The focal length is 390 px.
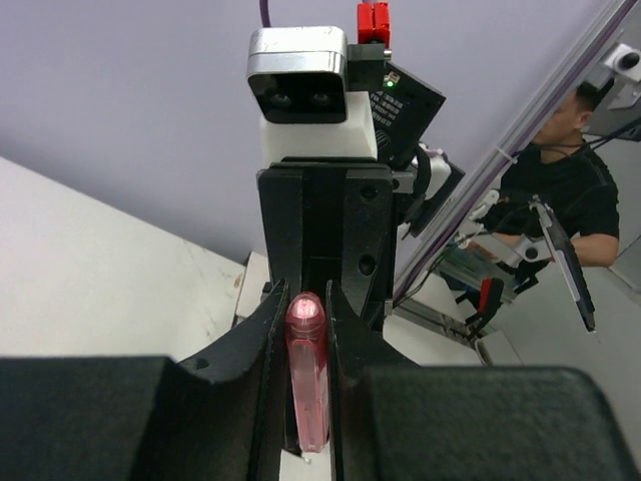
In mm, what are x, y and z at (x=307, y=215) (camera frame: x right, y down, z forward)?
(-9, -13, 191)

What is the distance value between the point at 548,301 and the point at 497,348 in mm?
452

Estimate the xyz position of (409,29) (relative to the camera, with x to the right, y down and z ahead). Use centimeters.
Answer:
(12.8, -33.3, 60.3)

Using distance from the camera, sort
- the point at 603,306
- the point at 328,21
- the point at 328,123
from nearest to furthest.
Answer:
the point at 328,123 → the point at 328,21 → the point at 603,306

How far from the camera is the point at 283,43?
0.155 metres

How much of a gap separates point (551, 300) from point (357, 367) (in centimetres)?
279.9

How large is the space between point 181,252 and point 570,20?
0.743 metres

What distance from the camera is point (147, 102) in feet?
2.137

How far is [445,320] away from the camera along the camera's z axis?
1034 mm

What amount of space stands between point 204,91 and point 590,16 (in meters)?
0.622

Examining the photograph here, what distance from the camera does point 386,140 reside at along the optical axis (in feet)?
0.804

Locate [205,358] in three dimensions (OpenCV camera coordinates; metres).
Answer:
(-0.025, 0.023, 0.079)

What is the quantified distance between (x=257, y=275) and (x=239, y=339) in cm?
67.5

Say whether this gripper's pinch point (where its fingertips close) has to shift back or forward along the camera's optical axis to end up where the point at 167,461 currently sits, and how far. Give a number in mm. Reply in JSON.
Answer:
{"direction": "back", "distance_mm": 112}

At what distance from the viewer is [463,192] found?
2.380 ft

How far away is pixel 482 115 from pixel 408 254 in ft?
0.960

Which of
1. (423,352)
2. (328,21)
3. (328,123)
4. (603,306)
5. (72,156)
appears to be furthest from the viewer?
(603,306)

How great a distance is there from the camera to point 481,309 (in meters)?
1.009

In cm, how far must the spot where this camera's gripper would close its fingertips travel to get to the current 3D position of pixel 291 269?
4.1

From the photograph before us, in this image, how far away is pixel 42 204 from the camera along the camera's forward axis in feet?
2.006

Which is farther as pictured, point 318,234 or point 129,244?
point 129,244

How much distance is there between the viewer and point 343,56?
15.3 cm

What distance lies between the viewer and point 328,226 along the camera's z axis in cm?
19.3

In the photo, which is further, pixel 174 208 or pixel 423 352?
pixel 423 352

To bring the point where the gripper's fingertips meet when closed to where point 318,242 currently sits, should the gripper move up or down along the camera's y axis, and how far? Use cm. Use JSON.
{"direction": "up", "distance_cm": 2.5}

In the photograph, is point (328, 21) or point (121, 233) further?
point (121, 233)

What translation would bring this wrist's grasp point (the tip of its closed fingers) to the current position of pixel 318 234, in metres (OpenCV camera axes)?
(0.004, -0.029, 0.046)
